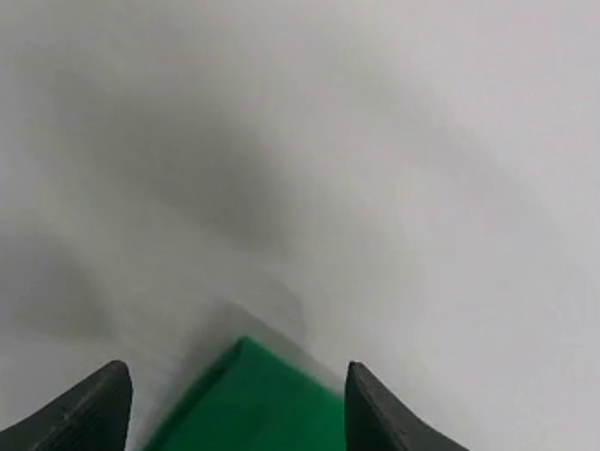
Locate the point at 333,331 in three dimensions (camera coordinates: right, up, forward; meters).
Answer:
(0.009, -0.028, 0.179)

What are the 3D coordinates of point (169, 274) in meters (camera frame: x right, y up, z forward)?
(-0.030, -0.011, 0.157)

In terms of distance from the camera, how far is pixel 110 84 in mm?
144

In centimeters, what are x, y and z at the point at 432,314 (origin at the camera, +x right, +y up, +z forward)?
(3.7, -2.5, 19.1)

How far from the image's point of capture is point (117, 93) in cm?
14.5

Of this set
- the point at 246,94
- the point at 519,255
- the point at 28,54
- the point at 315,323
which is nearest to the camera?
the point at 28,54

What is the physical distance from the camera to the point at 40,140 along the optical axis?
0.459 feet

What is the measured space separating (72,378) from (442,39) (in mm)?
120

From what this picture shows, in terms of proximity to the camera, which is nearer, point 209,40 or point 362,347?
point 209,40

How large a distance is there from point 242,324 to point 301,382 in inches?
0.97

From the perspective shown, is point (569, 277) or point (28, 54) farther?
point (569, 277)

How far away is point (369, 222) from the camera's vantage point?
176 millimetres

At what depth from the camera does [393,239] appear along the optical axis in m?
0.18

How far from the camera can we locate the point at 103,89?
14.3 centimetres

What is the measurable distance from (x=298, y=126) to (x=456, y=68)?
0.04 metres

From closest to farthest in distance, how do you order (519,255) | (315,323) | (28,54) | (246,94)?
(28,54) → (246,94) → (315,323) → (519,255)

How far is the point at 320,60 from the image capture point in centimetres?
16.1

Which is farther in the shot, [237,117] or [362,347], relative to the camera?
[362,347]

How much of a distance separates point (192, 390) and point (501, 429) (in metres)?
0.10

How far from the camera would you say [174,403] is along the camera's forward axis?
16.5 cm

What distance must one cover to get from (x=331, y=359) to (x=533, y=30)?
99 mm

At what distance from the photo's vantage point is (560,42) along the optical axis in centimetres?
18.8
